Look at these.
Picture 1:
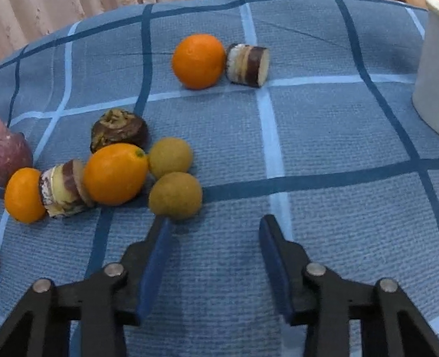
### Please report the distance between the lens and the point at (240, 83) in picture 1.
~20.3 cm

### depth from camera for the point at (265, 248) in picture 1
~10.9 cm

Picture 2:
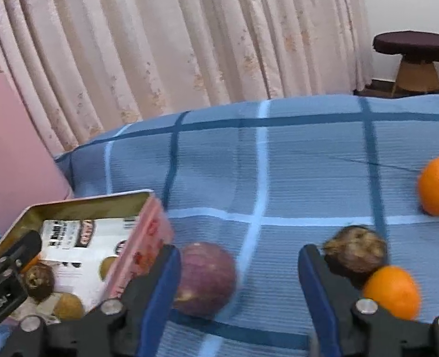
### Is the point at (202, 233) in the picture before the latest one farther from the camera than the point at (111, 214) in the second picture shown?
no

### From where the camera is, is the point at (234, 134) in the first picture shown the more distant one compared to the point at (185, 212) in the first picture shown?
yes

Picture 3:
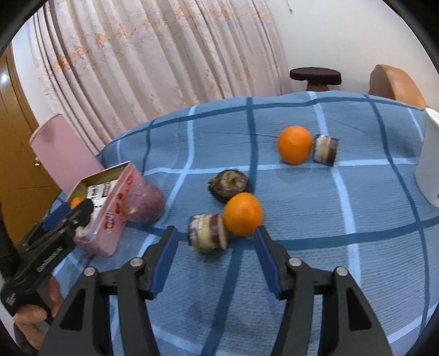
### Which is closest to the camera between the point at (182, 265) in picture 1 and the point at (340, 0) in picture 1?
the point at (182, 265) in picture 1

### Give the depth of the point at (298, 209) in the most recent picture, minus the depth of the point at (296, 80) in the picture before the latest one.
-145.4 cm

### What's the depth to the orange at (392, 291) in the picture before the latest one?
~12.4 cm

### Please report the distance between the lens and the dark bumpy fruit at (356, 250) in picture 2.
~16.4 cm

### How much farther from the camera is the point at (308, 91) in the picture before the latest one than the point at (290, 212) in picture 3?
153.9 cm

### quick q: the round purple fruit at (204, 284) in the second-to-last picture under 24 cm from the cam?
yes

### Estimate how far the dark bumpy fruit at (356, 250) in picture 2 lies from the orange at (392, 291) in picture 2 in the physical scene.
~4.3 cm

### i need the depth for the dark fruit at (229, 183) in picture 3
~17.6 cm

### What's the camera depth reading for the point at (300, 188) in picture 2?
~25.7 cm

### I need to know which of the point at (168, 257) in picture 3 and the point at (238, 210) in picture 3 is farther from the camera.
the point at (238, 210) in picture 3

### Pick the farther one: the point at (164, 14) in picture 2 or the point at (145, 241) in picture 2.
the point at (164, 14) in picture 2

